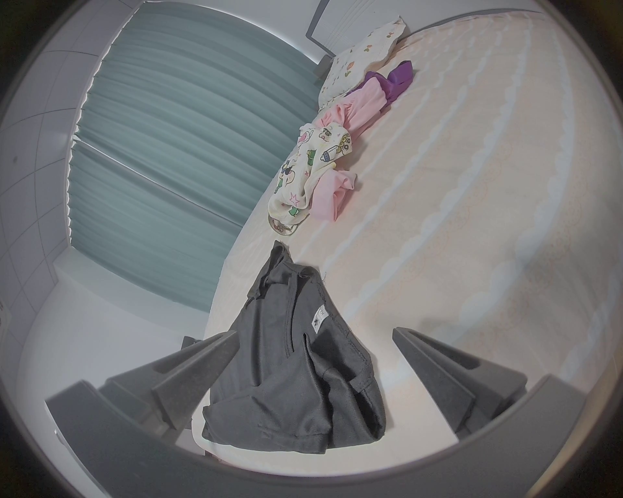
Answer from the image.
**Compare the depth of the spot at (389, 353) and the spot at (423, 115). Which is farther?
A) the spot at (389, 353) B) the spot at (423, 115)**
B

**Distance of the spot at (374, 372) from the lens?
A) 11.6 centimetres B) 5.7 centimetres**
A

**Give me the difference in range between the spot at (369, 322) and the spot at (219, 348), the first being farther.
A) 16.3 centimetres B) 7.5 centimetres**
B

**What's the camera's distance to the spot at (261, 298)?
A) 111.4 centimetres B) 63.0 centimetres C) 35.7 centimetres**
C

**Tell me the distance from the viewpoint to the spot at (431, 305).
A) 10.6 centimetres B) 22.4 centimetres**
A

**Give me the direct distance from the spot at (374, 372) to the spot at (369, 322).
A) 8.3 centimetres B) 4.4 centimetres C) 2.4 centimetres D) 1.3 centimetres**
B

